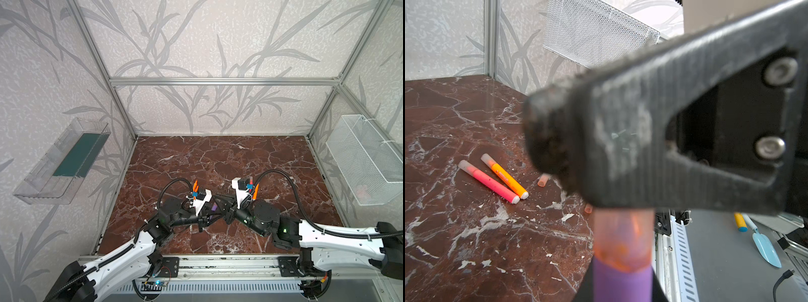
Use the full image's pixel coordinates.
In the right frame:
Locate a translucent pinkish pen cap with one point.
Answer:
(622, 235)

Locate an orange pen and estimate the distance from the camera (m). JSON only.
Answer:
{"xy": [505, 176], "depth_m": 0.359}

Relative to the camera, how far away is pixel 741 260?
0.403 metres

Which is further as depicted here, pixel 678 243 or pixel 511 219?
pixel 678 243

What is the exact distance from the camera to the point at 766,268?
1.349ft

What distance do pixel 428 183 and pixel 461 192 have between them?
50 millimetres

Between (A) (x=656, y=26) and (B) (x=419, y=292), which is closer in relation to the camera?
(B) (x=419, y=292)

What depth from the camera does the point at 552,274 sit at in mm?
264

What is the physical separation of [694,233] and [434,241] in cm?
50.3

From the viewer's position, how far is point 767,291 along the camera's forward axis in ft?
1.174

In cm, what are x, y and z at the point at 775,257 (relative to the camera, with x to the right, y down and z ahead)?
(48.2, 28.5, 44.3)

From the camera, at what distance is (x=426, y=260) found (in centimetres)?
23.6

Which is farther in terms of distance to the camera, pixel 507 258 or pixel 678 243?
pixel 678 243

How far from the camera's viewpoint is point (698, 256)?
0.372m

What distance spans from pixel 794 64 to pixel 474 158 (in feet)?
1.564

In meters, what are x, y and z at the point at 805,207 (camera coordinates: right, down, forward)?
(0.074, 0.020, 0.057)

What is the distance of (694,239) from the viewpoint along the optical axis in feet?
1.338

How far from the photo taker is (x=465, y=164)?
0.350 metres

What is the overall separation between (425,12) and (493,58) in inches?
8.75

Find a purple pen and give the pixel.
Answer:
(621, 284)

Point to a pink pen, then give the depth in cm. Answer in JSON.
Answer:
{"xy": [489, 182], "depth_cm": 33.8}
